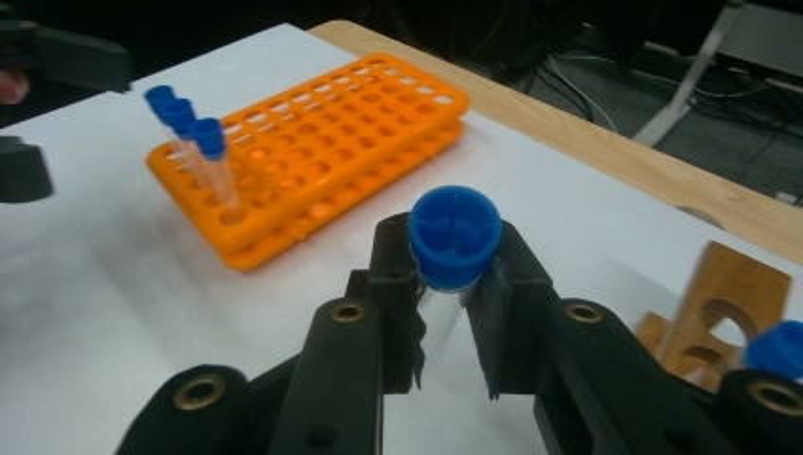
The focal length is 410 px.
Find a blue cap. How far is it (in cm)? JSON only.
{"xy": [455, 222], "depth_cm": 8.5}
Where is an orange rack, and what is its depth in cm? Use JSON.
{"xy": [336, 137], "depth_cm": 32.1}
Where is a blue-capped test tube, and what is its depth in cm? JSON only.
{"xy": [207, 129], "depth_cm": 22.2}
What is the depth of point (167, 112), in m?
0.221
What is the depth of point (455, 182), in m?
0.358
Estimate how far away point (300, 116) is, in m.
0.345
